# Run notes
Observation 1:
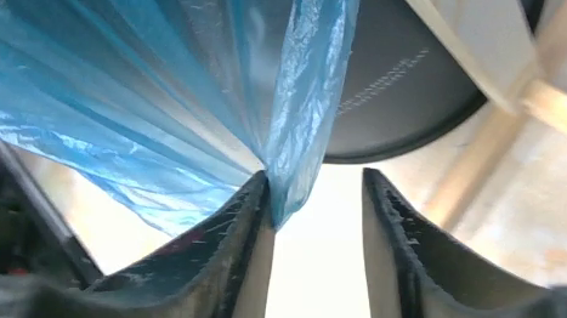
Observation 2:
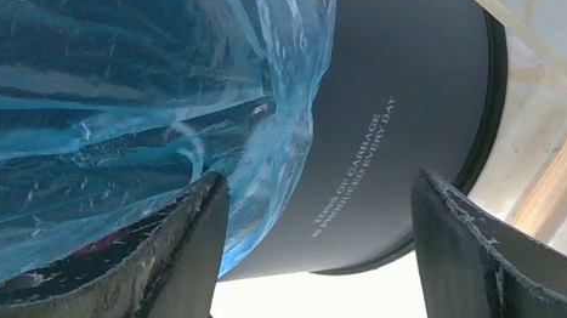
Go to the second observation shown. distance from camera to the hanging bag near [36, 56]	12 cm
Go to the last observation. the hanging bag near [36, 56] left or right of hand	Left
